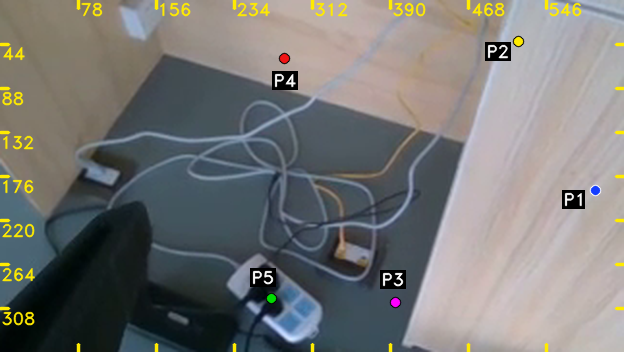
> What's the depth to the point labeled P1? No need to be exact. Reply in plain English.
Looks like 0.57 m.
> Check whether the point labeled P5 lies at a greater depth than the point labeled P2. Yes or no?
Yes
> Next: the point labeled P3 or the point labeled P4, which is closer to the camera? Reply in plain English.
Closer: the point labeled P3
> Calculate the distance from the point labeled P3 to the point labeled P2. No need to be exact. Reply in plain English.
I get 0.68 m.
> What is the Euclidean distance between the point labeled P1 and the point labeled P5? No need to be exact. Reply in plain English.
Close to 0.62 m.
